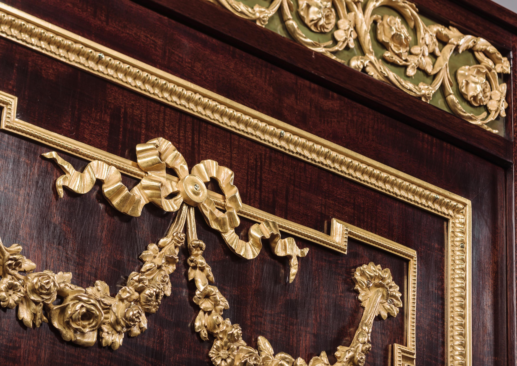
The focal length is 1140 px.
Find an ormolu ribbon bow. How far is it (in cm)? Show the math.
Position in the image: (183, 191)
Edges: (44, 153), (307, 249)
Apparent size = √((307 − 44)² + (249 − 153)²) = 280 px
True size ≈ 22.8 cm
Depth = focal length × true size ÷ apparent size = 1140 × 22.8 ÷ 280 = 92.8 cm
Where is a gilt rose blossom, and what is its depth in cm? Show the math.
Position in the image: (78, 319)
Edges: (64, 299), (94, 342)
Apparent size = √((94 − 64)² + (342 − 299)²) = 52 px
True size ≈ 3.9 cm
Depth = focal length × true size ÷ apparent size = 1140 × 3.9 ÷ 52 = 85.5 cm
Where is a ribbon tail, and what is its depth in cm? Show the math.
Position in the image: (104, 176)
Edges: (42, 154), (143, 205)
Apparent size = √((143 − 42)² + (205 − 154)²) = 113 px
True size ≈ 8.9 cm
Depth = focal length × true size ÷ apparent size = 1140 × 8.9 ÷ 113 = 89.8 cm
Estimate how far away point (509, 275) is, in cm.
111.1
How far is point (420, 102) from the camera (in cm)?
111.0
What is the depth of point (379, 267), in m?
1.032
